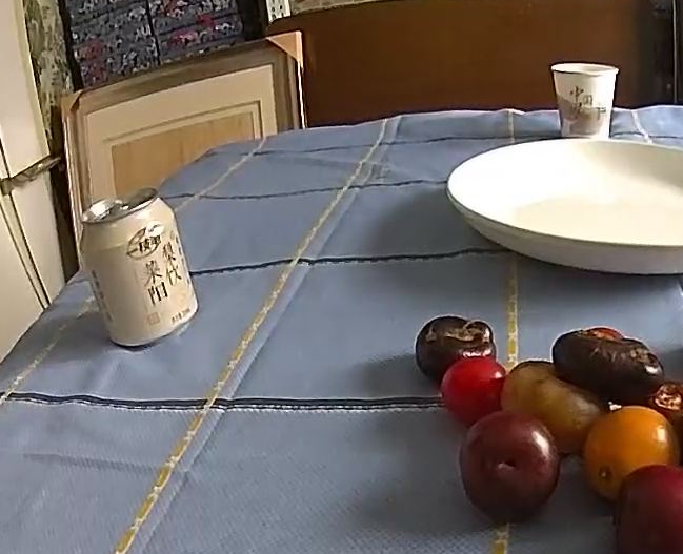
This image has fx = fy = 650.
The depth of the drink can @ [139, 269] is 15 in.
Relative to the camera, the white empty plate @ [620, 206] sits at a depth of 19 in.
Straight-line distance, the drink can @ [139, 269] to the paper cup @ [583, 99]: 20 in.
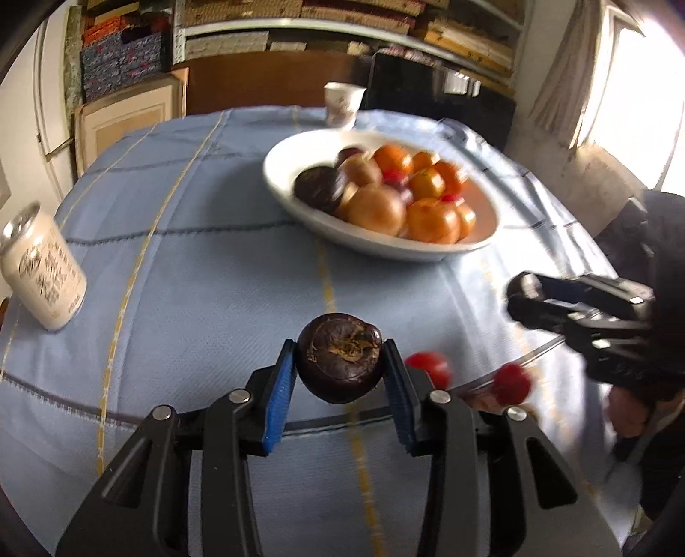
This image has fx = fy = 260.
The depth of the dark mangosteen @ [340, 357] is 4 in.
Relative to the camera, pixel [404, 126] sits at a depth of 20 in.
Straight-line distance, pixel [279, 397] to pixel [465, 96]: 63 in.
